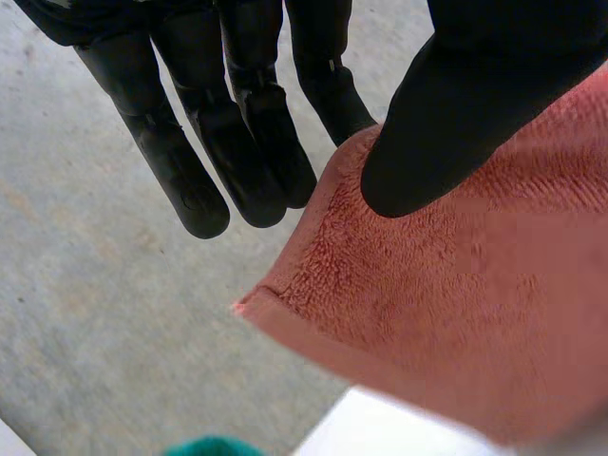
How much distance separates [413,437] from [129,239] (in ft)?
1.615

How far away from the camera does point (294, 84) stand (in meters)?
0.668

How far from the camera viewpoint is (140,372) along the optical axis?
0.575 m

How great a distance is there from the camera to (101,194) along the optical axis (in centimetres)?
60.1

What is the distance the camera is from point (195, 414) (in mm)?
578

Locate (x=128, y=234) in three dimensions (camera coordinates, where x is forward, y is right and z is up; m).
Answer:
(0.599, -0.284, -0.005)

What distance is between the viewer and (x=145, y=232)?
60.3 cm

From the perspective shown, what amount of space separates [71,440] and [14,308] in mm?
217

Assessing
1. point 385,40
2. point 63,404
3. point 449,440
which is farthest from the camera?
point 385,40

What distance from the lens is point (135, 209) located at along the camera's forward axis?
23.83 inches

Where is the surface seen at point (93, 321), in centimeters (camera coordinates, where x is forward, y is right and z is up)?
(57.6, -32.9, -14.1)

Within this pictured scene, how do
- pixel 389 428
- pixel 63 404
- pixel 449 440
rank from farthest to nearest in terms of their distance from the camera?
pixel 63 404 → pixel 389 428 → pixel 449 440

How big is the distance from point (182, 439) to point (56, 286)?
12.12 inches

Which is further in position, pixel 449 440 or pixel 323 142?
pixel 323 142

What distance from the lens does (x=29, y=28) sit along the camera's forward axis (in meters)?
0.622

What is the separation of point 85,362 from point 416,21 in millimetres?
839

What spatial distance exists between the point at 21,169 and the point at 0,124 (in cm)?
8.1

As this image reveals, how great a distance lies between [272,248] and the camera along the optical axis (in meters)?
0.627

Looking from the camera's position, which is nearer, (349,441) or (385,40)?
(349,441)

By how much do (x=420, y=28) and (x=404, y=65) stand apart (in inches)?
3.45

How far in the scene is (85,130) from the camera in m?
0.611

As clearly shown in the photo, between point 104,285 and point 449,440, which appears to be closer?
point 449,440

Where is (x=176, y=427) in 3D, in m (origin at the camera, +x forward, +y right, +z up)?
(0.572, -0.199, -0.303)
